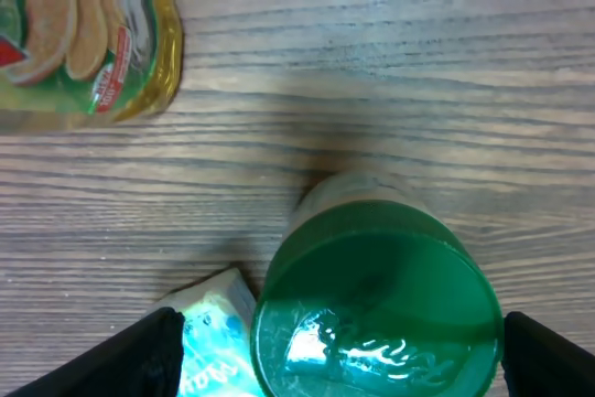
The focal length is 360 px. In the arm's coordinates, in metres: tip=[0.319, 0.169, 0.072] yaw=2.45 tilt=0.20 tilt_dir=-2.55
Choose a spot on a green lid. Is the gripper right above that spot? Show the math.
Green lid: at (375, 303)
Spot straight below the gripper: (348, 328)
Offset right in the picture: about 0.006 m
Offset up in the picture: about 0.013 m
Picture right, in the arm's axes = (cos(yaw), sin(yaw)) = (cos(2.45), sin(2.45)) = (-0.770, 0.638)
Picture up, in the arm's axes = (-sin(yaw), cos(yaw)) = (-0.638, -0.770)
Move = offset right * picture right + offset up * picture up = 0.006 * (-0.770, 0.638) + 0.013 * (-0.638, -0.770) = (-0.013, -0.006) m
New position = tip + move = (0.319, 0.169) + (-0.013, -0.006) = (0.306, 0.163) m
Distance to move = sqrt((-0.013)^2 + (-0.006)^2) = 0.014 m
Lined up (within 0.02 m)? 0.014 < 0.02, so yes
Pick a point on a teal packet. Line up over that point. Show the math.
Teal packet: at (215, 330)
Spot straight below the gripper: (348, 328)
Offset right in the picture: about -0.053 m
Offset up in the picture: about -0.033 m
Picture right, in the arm's axes = (cos(yaw), sin(yaw)) = (cos(2.45), sin(2.45)) = (-0.770, 0.638)
Picture up, in the arm's axes = (-sin(yaw), cos(yaw)) = (-0.638, -0.770)
Move = offset right * picture right + offset up * picture up = -0.053 * (-0.770, 0.638) + (-0.033) * (-0.638, -0.770) = (0.062, -0.008) m
New position = tip + move = (0.319, 0.169) + (0.062, -0.008) = (0.381, 0.161) m
Distance to move = sqrt(0.062^2 + (-0.008)^2) = 0.063 m
Already lined up (within 0.02 m)? 0.063 >= 0.02, so no
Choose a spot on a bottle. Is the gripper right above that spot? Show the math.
Bottle: at (89, 55)
Spot straight below the gripper: (348, 328)
Offset right in the picture: about -0.071 m
Offset up in the picture: about 0.071 m
Picture right, in the arm's axes = (cos(yaw), sin(yaw)) = (cos(2.45), sin(2.45)) = (-0.770, 0.638)
Picture up, in the arm's axes = (-sin(yaw), cos(yaw)) = (-0.638, -0.770)
Move = offset right * picture right + offset up * picture up = -0.071 * (-0.770, 0.638) + 0.071 * (-0.638, -0.770) = (0.009, -0.100) m
New position = tip + move = (0.319, 0.169) + (0.009, -0.100) = (0.328, 0.069) m
Distance to move = sqrt(0.009^2 + (-0.100)^2) = 0.100 m
Lined up (within 0.02 m)? 0.100 >= 0.02, so no
